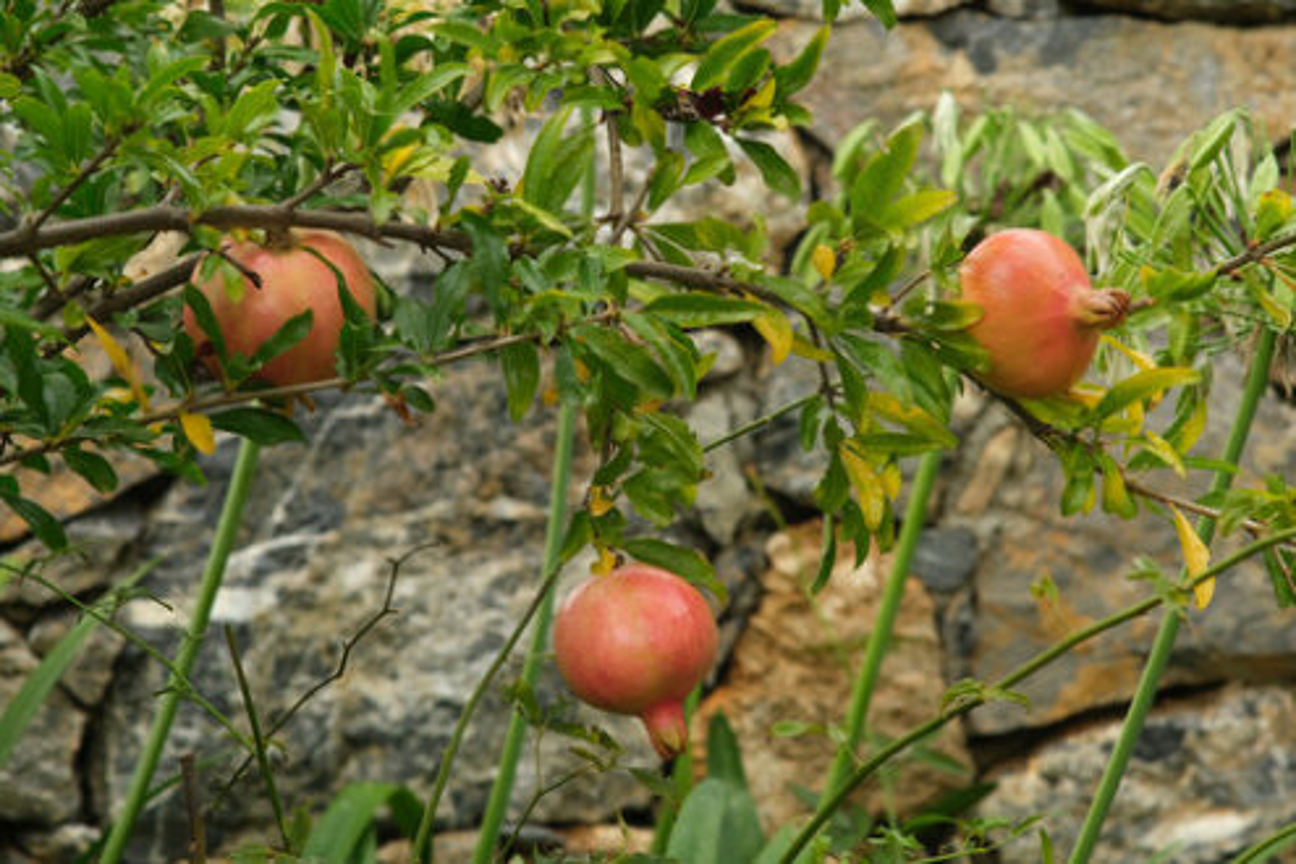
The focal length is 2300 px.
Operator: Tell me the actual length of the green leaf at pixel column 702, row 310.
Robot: 5.3 centimetres
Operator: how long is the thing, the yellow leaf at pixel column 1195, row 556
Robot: 5.0 centimetres
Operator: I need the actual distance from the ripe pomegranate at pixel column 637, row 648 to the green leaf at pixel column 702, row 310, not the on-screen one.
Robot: 17.2 centimetres
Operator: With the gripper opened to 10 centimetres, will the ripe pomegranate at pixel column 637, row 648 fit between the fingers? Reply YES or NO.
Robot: YES
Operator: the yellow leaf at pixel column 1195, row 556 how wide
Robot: 1.2 centimetres
